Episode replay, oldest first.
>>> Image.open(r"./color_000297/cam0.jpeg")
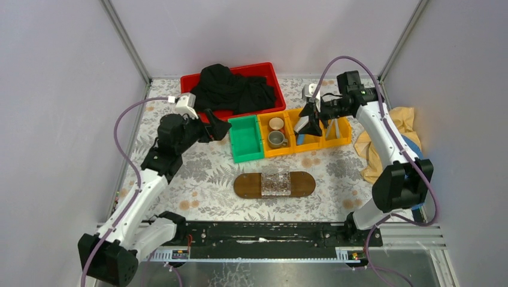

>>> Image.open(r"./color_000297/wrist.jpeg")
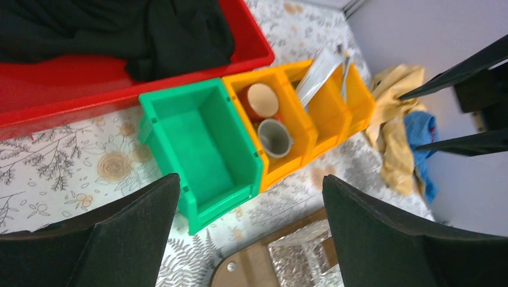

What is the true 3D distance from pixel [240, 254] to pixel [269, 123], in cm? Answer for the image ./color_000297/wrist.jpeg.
Around 21 centimetres.
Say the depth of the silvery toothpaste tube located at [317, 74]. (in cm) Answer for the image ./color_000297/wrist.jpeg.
Around 50 centimetres.
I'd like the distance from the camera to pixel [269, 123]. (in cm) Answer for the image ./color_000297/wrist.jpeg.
Around 43 centimetres.
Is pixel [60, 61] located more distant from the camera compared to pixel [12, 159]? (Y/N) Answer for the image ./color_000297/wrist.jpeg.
Y.
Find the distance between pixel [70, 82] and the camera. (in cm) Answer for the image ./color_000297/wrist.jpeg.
Around 33 centimetres.
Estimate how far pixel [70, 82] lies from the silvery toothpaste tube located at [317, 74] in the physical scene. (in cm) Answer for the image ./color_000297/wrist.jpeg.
Around 40 centimetres.
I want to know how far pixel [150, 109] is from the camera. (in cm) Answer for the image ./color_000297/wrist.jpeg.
Around 30 centimetres.
